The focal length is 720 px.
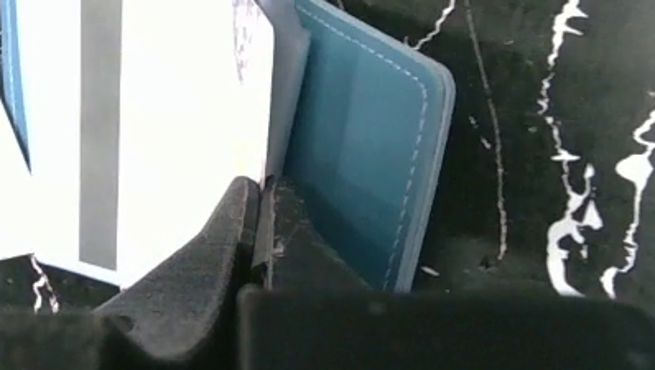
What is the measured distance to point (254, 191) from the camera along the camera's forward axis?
0.13 meters

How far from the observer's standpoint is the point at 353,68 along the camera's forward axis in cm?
16.4

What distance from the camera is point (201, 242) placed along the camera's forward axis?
0.11m

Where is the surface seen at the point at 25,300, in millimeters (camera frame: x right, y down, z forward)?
(-109, 41, 257)

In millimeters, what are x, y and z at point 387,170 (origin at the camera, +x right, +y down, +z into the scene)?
(14, -4, 168)

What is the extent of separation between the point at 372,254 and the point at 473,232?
1.04 inches

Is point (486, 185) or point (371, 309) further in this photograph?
point (486, 185)

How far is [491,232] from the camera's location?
18.1 centimetres

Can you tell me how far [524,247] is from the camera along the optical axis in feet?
0.59

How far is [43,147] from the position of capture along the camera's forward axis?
206mm

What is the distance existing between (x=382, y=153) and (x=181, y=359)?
0.12 meters

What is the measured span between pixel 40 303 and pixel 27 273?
0.039 ft

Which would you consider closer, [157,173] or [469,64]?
[469,64]

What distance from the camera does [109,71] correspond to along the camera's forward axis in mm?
188

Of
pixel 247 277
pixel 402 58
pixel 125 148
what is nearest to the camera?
pixel 247 277

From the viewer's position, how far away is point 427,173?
6.63 inches

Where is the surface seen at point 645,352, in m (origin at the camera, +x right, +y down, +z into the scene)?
(0.014, 0.008, 0.034)

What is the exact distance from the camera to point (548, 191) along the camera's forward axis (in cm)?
17.2

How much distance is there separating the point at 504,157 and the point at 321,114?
0.04 meters

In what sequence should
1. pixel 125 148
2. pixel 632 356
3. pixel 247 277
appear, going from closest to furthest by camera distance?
pixel 632 356
pixel 247 277
pixel 125 148

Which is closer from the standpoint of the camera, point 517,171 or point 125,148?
point 517,171

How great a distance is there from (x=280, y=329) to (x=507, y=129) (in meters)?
0.14
